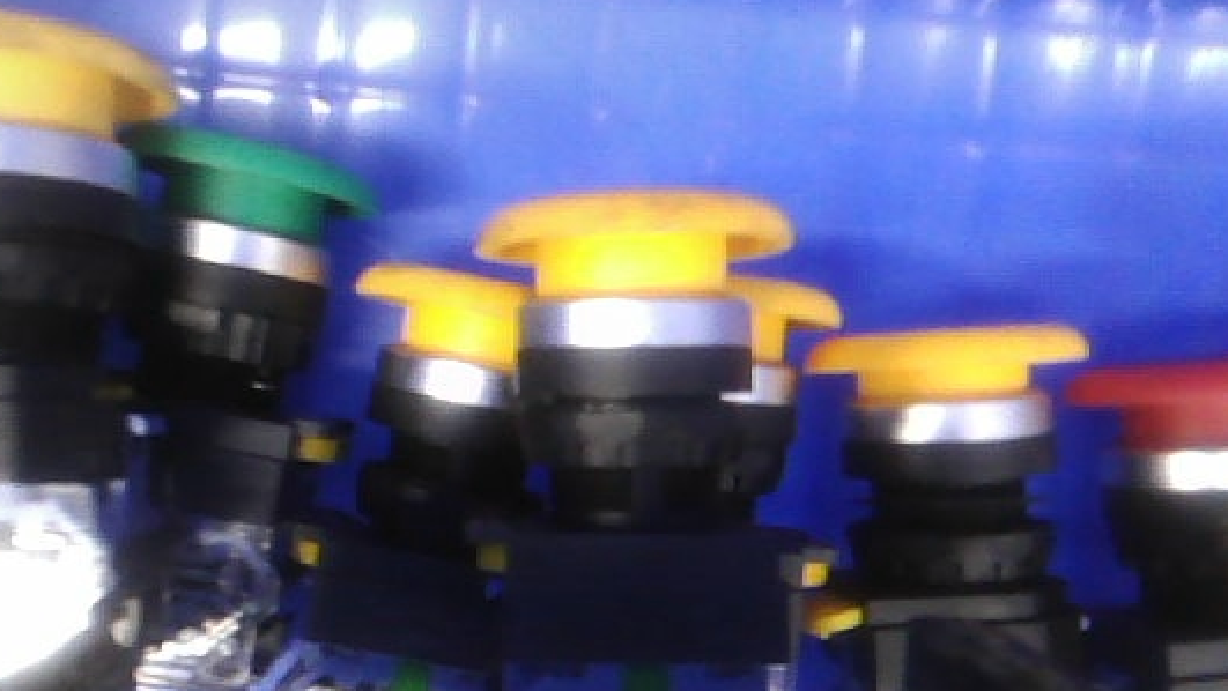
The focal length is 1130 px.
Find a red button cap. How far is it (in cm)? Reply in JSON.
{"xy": [1180, 389], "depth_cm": 15.8}
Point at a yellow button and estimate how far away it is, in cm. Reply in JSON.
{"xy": [632, 227], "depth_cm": 13.0}
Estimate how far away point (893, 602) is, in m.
0.160
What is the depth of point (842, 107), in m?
0.189
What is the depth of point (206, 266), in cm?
15.5
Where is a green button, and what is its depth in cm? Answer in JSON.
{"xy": [255, 181], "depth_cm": 15.7}
